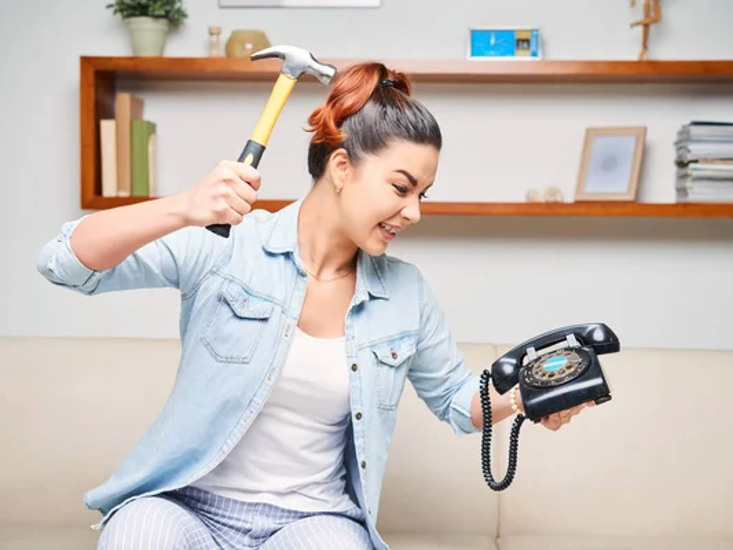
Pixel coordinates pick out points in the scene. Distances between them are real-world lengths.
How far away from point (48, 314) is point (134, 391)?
969 mm

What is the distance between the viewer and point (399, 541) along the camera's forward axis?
2.19 meters

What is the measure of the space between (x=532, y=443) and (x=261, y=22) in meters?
1.52

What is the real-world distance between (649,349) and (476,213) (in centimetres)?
67

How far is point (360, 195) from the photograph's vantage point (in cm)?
167

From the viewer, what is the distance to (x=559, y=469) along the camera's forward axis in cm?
228

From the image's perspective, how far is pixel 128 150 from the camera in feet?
9.53

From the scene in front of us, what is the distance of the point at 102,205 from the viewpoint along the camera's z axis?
2865 mm

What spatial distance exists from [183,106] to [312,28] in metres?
0.46

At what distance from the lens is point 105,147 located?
2892mm

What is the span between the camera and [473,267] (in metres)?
3.06

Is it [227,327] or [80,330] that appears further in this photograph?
[80,330]

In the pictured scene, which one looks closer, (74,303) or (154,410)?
(154,410)

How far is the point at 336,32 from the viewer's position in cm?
302

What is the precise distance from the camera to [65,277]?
1.48m

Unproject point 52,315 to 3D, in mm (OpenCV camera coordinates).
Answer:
(-983, 127, 3148)

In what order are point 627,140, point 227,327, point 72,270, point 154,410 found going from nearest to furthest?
1. point 72,270
2. point 227,327
3. point 154,410
4. point 627,140

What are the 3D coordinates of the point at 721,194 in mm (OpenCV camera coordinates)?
(986, -224, 2776)

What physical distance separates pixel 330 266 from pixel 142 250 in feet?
1.26

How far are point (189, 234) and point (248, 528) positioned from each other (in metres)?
0.51

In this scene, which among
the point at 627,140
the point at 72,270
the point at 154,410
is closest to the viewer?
the point at 72,270

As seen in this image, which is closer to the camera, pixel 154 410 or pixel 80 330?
pixel 154 410

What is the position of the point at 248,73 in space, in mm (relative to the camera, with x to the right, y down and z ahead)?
(-341, -581, 2891)
